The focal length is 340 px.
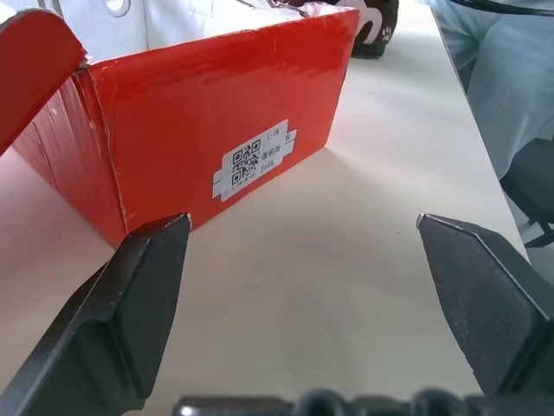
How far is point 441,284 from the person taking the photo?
90mm

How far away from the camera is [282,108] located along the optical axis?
0.160 m

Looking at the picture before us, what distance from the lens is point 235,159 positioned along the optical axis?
6.04 inches

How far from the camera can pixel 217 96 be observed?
12.4cm

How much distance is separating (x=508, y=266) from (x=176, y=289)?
3.01 inches

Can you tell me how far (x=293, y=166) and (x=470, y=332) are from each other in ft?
0.456

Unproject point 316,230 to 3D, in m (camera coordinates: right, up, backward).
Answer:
(0.019, -0.010, -0.163)

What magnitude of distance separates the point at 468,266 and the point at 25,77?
109mm

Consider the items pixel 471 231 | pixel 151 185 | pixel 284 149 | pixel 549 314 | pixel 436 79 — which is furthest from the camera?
pixel 436 79

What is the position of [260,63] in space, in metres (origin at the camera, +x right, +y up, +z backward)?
(-0.006, 0.057, -0.133)

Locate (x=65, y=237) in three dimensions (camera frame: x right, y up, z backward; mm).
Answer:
(-90, -12, -144)

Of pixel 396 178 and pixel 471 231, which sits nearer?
pixel 471 231

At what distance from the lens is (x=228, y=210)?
16.8 cm

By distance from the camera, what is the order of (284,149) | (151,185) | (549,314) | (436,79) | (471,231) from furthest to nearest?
(436,79) > (284,149) > (151,185) > (471,231) > (549,314)

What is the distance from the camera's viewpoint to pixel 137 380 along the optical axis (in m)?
0.067

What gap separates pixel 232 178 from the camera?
15.9 cm

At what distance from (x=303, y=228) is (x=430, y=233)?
0.074m

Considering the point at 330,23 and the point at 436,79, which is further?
the point at 436,79

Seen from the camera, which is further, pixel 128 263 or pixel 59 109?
pixel 59 109

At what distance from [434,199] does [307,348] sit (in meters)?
0.120

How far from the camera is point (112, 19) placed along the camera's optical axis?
0.699 feet

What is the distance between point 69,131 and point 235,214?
3.11 inches

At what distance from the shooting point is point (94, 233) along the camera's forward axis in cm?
14.7
